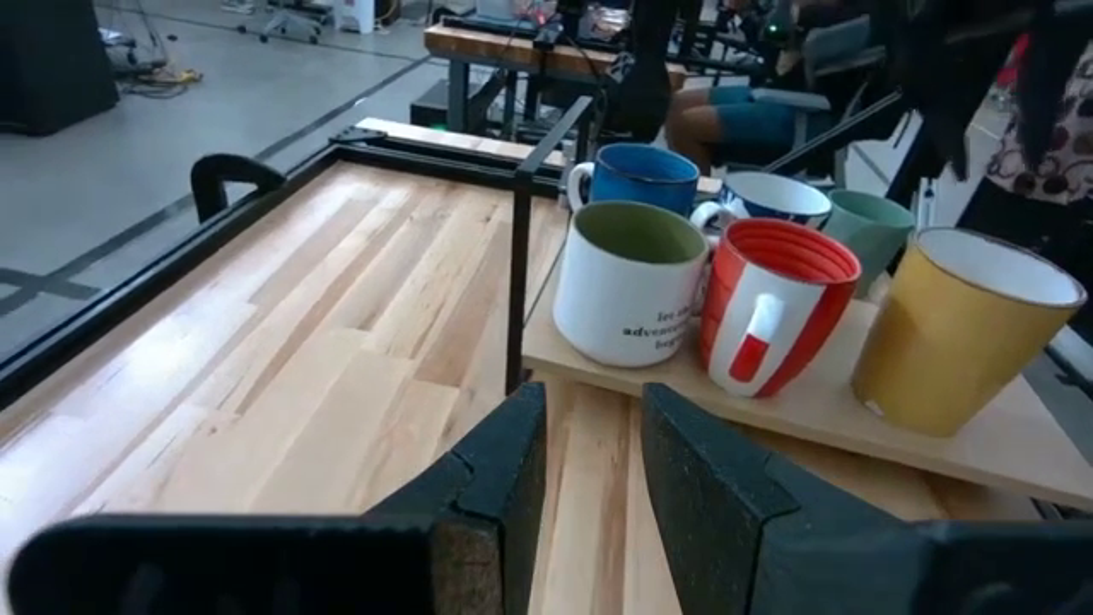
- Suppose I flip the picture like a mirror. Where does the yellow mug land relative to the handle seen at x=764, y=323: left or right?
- Left
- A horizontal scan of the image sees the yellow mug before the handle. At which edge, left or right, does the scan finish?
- Left
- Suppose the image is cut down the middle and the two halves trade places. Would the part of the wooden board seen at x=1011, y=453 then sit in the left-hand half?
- Yes
